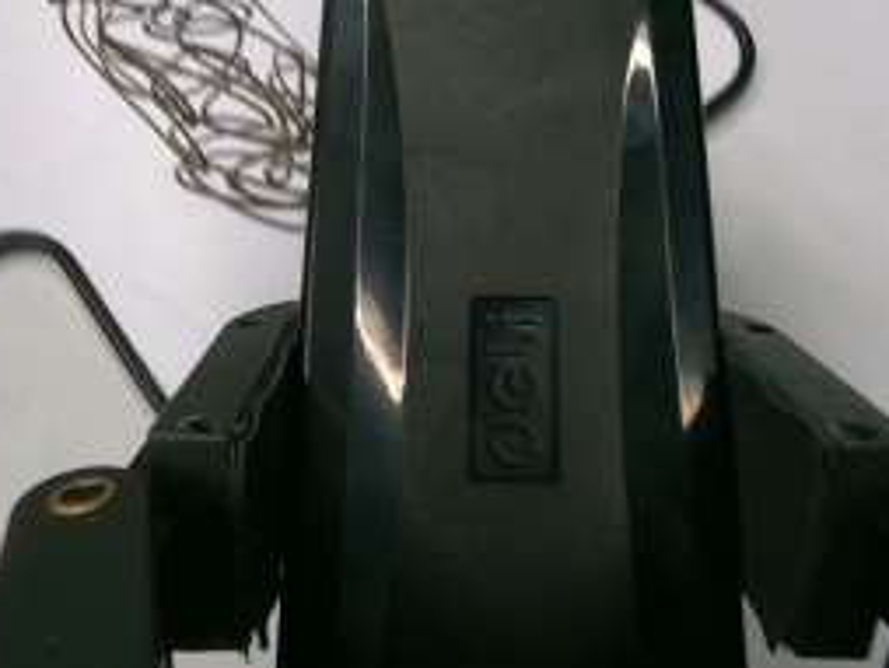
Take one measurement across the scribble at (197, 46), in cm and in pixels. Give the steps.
Physical size ≈ 4.1 cm
Edge pixels: (131, 99), (254, 1)
Size in the image = √((254 - 131)² + (99 - 1)²) = 157 px
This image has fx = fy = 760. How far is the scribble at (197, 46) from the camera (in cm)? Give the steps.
Depth = focal length × physical size / size in the image = 760 × 4.1 / 157 = 19.8 cm
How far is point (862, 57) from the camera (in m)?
0.18
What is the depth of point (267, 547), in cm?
7.0
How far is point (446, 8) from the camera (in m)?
0.09
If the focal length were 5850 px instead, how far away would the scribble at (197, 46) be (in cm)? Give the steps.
Depth = focal length × physical size / size in the image = 5850 × 4.1 / 157 = 152.8 cm
